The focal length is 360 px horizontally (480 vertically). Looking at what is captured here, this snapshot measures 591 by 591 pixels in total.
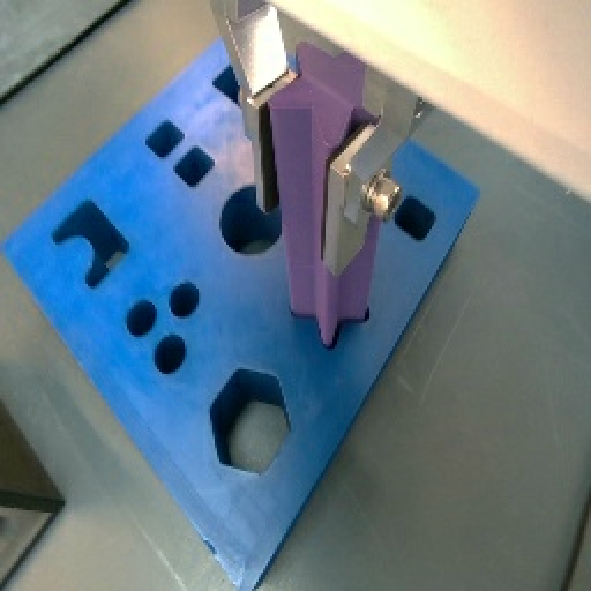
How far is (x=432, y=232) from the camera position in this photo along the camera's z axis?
228 mm

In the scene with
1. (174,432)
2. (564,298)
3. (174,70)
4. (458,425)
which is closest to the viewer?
(174,432)

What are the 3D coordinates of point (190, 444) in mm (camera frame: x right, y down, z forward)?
(-51, 58, 186)

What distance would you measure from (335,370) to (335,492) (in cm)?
6.4

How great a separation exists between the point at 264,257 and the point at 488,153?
8.73 inches

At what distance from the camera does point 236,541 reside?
170 mm

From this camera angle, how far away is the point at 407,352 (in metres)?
0.250

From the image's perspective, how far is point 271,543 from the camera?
0.170 m

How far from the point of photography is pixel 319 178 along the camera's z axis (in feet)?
0.425

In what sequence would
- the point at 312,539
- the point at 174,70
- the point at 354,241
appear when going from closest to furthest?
the point at 354,241
the point at 312,539
the point at 174,70

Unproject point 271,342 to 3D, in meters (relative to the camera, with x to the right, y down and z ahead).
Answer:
(-0.010, 0.020, 0.205)

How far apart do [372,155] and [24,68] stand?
41.1 centimetres

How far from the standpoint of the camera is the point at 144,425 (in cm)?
19.0

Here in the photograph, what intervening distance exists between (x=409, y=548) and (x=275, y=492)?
9.1 centimetres

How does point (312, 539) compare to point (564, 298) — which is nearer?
point (312, 539)

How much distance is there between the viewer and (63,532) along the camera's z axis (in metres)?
0.218

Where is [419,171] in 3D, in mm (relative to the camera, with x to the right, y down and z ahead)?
(89, -63, 245)

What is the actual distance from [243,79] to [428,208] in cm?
15.3

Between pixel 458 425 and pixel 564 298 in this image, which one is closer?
pixel 458 425

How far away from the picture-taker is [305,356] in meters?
0.201

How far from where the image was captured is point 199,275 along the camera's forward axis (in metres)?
0.221

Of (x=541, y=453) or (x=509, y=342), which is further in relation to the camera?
(x=509, y=342)

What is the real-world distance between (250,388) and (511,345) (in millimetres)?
182
